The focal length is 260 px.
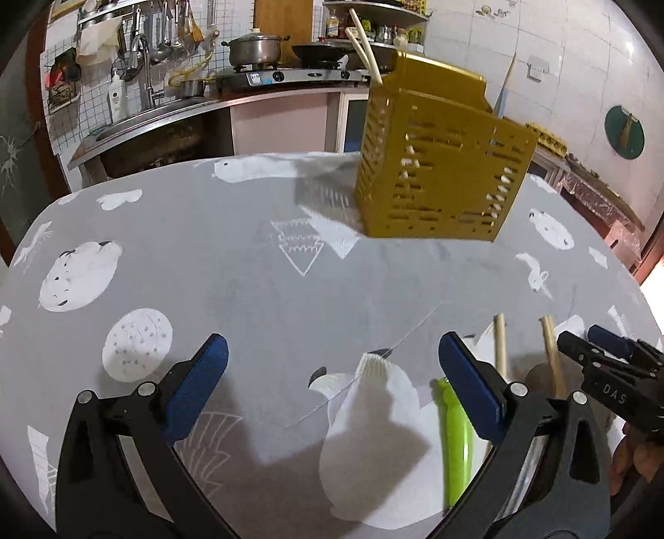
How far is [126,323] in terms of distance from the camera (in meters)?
0.14

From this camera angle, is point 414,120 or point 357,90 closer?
point 414,120

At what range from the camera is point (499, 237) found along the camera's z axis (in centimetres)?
24.7

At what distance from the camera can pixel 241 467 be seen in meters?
0.09

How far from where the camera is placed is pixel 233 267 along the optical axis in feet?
0.60

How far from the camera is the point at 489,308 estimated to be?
176mm

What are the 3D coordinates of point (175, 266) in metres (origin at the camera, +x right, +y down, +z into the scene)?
(-0.125, 0.002, 0.178)

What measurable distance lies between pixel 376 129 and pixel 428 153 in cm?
4.6

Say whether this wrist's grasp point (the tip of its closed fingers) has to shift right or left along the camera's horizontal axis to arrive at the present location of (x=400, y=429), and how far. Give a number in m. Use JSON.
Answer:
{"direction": "right", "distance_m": 0.038}

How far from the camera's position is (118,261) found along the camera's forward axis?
17.3 cm

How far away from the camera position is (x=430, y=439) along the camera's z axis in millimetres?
109

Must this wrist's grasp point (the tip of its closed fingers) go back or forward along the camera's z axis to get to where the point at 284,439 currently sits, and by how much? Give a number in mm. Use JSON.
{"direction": "back", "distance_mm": 23}

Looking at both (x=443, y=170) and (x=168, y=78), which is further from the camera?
(x=168, y=78)

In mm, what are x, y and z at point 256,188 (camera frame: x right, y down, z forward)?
(-82, -83, 261)

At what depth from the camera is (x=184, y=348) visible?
13.4cm

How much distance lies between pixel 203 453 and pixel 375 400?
0.327ft

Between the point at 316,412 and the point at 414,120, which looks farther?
the point at 414,120

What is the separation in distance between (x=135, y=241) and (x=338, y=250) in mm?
195

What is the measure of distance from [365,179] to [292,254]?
0.10 metres

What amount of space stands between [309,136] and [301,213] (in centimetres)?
111.5

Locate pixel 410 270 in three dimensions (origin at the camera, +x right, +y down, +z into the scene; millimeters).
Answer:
(63, 5, 199)

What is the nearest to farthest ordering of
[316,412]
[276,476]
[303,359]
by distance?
[276,476], [316,412], [303,359]

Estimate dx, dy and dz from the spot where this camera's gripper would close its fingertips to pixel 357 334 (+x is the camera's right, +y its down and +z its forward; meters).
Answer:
(0.016, 0.009, 0.026)

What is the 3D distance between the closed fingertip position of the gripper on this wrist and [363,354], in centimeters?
3.2

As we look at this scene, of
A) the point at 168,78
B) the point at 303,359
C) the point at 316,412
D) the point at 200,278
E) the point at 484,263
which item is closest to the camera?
the point at 316,412

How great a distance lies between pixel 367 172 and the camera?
221 mm

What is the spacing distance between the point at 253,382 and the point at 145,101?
1.38 metres
